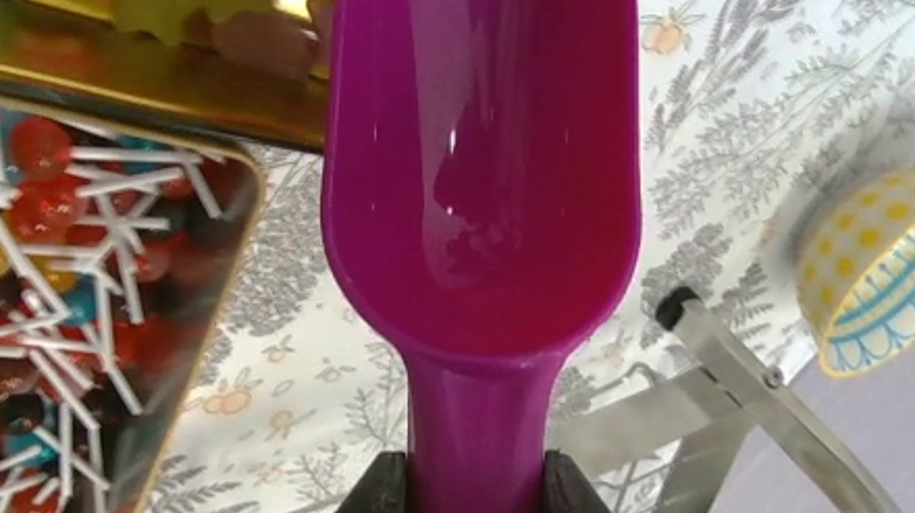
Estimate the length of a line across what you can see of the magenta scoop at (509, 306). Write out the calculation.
Actual span ≈ 3.8 cm
Opposite edges: (356, 306), (614, 306)
Span in pixels = 614 − 356 = 258 px
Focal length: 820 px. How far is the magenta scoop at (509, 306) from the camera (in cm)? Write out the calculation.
Distance = focal length × actual span / span in pixels = 820 × 3.8 / 258 = 12.1 cm
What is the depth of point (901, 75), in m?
0.367
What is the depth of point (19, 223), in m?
0.196
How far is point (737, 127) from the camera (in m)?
0.337
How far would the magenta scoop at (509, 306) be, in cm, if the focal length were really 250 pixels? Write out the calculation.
Distance = focal length × actual span / span in pixels = 250 × 3.8 / 258 = 3.7 cm
